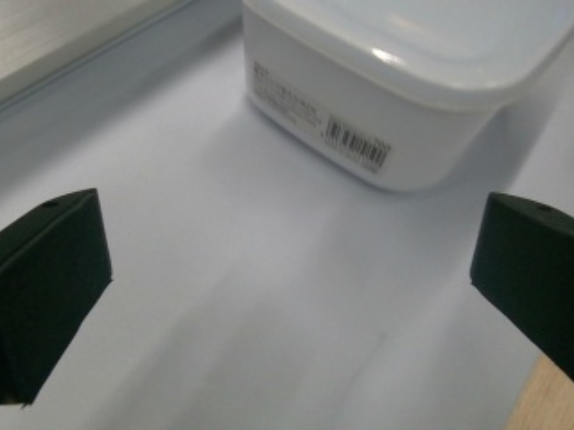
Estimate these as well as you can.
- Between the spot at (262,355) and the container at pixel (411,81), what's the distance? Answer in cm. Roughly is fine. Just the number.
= 10
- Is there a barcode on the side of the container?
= Yes, there is.
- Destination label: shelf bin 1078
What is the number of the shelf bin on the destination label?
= 1078
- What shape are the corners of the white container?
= The corners of the container are rounded.
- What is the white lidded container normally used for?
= Storing things
